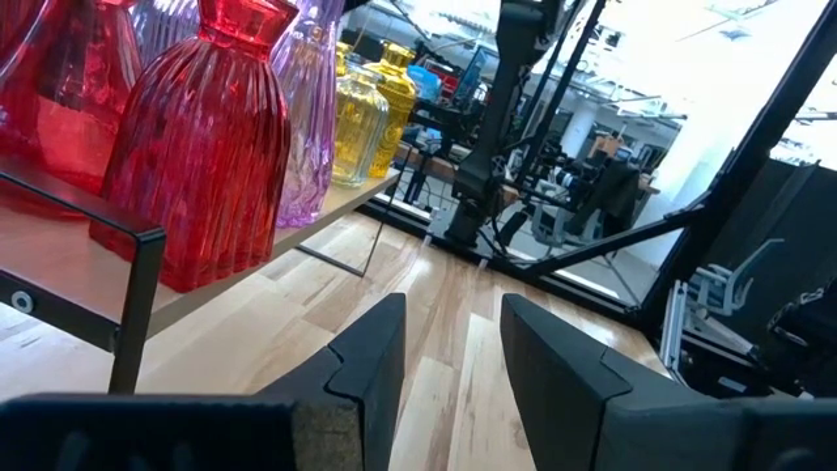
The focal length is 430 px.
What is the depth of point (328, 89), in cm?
24.2
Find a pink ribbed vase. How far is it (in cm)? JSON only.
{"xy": [304, 54], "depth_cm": 22.3}
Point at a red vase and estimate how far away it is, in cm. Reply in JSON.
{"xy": [196, 169], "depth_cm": 15.3}
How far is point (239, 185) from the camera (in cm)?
16.7
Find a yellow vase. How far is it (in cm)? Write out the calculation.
Position in the image: (396, 87)
Edge pixels: (389, 43), (393, 157)
Span in the image = √((393 - 389)² + (157 - 43)²) = 114 px
True span ≈ 10.6 cm
Depth = focal length · true span / span in the image = 430 · 10.6 / 114 = 40.0 cm
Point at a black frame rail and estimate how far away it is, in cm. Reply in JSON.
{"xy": [30, 298], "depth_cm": 13.5}
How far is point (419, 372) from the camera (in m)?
0.411
